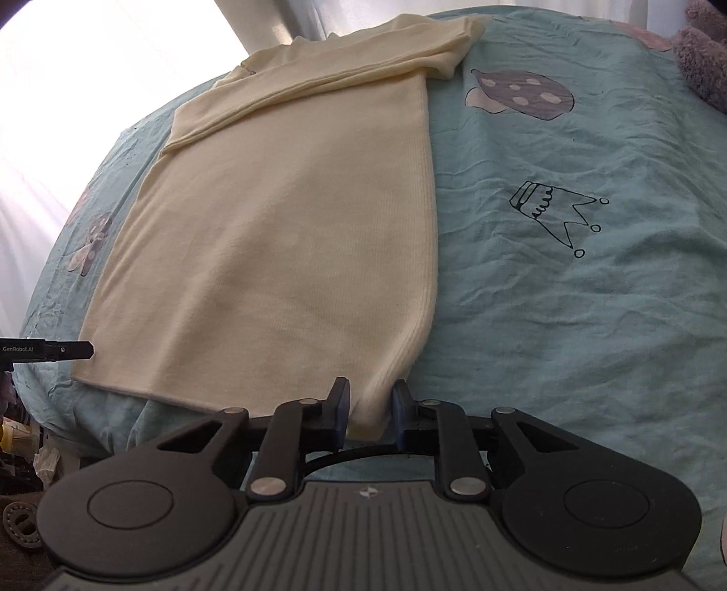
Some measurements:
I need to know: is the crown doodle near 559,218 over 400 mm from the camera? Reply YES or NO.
NO
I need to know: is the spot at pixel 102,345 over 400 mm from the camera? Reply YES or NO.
NO
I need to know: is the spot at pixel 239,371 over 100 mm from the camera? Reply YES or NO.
YES
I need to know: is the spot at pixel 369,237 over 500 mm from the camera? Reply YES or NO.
NO
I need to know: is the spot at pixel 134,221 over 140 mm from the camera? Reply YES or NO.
YES
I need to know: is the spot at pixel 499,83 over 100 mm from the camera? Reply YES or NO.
YES
